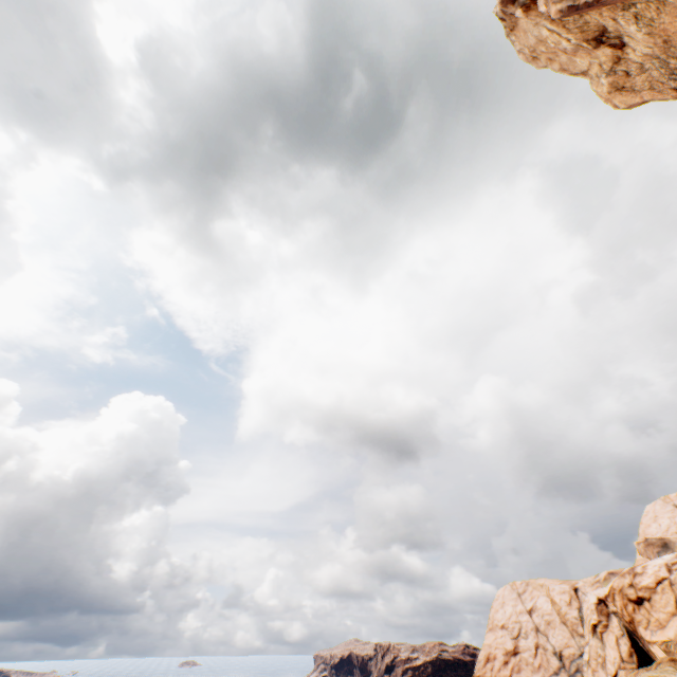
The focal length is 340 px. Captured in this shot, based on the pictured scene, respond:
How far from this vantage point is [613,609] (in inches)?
2195

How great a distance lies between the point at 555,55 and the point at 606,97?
3.47 m

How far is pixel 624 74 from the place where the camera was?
50.7 feet

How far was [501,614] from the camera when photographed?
79688 mm

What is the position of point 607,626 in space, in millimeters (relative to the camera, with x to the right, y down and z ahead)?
(42649, 45665, 53625)

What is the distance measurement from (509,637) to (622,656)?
33.4m

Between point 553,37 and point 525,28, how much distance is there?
2.41 meters

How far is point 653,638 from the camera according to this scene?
45500 mm

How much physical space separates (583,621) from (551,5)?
9438 centimetres

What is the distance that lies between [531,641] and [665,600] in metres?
38.2

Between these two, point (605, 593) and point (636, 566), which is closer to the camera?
point (636, 566)

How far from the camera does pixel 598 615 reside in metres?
55.7

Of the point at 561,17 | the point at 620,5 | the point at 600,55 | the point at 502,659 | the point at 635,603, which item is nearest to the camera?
the point at 561,17

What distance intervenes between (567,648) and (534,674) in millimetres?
8736

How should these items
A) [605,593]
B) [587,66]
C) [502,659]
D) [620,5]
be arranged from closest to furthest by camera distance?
[620,5], [587,66], [605,593], [502,659]

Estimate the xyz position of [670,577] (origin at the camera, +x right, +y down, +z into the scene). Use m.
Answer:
(46.14, 33.19, 47.09)

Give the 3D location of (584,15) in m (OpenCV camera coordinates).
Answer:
(10.15, -13.34, 13.97)

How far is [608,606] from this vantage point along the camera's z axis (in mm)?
56406

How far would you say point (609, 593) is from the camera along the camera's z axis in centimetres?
5256

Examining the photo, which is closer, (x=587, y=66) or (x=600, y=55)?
(x=600, y=55)

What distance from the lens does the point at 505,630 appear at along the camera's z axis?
76812 millimetres

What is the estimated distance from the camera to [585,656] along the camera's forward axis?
55656mm

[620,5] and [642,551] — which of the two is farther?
[642,551]
